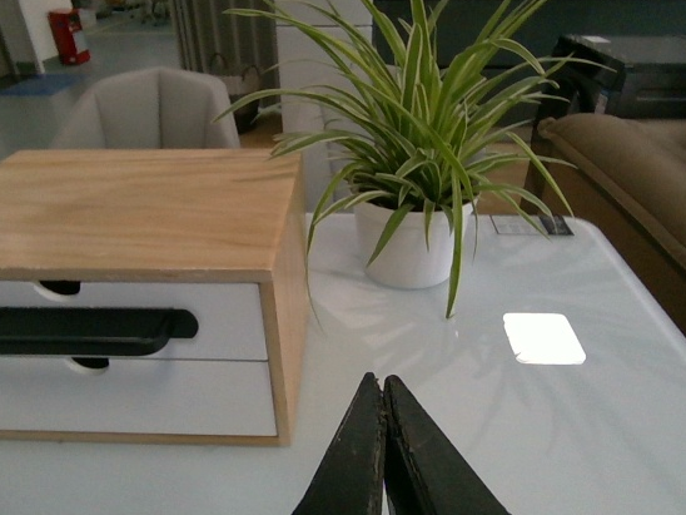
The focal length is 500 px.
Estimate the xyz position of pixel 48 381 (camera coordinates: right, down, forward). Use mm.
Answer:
(-264, 111, 438)

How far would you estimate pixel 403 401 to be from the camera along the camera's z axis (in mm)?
89

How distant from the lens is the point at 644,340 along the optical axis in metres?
0.633

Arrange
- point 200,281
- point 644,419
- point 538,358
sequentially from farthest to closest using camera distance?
point 538,358
point 644,419
point 200,281

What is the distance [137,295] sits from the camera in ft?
1.271

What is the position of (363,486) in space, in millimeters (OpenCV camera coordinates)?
(3, 32, 68)

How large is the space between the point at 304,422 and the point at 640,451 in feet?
1.113

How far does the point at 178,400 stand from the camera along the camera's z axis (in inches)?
17.60

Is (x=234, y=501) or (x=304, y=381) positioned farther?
(x=304, y=381)

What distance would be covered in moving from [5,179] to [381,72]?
44.6 cm

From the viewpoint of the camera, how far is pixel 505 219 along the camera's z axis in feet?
3.006

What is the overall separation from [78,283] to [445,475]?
0.400 meters

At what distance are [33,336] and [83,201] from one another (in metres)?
0.155

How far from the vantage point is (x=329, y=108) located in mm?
615

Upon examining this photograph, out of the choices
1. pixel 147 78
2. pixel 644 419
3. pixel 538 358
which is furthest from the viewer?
pixel 147 78

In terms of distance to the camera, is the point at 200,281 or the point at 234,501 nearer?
the point at 200,281

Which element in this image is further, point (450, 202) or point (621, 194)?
point (621, 194)

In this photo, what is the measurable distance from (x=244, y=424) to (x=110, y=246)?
201 millimetres

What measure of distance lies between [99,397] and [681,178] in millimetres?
1306

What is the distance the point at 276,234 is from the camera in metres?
0.416

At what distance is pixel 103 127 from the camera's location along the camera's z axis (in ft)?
3.994

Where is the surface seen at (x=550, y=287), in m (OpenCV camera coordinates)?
(0.305, 0.045, 0.733)

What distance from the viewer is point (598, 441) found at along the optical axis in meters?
0.498
